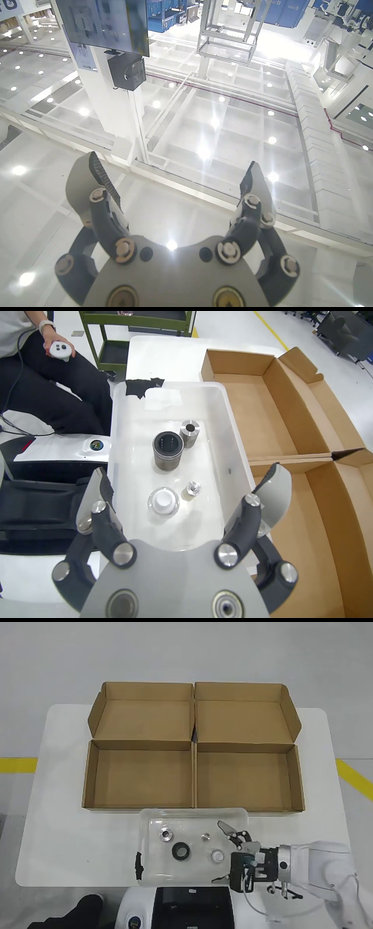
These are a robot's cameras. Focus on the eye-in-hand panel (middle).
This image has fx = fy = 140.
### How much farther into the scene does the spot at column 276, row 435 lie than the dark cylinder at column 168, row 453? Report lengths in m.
about 0.118 metres

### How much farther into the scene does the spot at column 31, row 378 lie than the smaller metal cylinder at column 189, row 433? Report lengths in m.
about 0.167 metres

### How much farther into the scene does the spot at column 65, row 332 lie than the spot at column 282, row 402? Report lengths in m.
about 1.027 metres

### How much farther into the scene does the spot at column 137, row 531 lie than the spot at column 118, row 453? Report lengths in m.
about 0.033 metres

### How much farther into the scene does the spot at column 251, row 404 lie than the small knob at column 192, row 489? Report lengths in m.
about 0.149 metres

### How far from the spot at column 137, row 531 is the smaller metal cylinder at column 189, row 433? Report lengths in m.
about 0.198 metres

